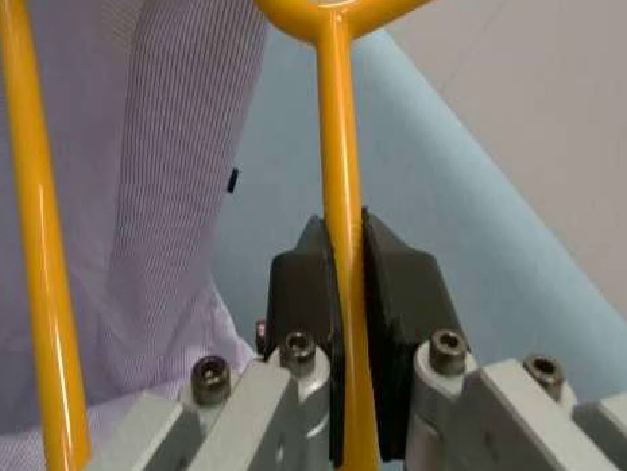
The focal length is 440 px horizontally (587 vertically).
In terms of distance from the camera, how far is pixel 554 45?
53.0 cm

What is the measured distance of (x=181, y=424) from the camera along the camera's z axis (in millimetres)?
74

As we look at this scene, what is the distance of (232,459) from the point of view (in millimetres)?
62

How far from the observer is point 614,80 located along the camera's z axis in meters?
0.499

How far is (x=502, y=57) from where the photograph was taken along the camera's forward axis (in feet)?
1.833

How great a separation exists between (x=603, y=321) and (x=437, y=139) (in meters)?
0.222

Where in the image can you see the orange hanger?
[339, 128]

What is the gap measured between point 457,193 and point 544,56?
185 millimetres

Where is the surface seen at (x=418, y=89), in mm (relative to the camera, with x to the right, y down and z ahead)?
(129, -134, 543)

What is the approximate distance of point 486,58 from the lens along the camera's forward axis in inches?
22.36

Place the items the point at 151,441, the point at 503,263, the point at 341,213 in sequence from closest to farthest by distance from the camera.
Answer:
the point at 151,441 < the point at 341,213 < the point at 503,263

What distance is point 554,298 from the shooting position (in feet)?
1.452

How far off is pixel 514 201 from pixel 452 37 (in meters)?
0.200

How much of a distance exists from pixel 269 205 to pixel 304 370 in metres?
0.511

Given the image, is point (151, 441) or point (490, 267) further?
point (490, 267)

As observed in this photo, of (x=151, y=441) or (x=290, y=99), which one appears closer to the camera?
(x=151, y=441)

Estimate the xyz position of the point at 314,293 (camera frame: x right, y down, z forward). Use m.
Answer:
(0.000, 0.010, 0.100)

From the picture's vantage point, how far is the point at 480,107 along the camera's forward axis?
571 millimetres
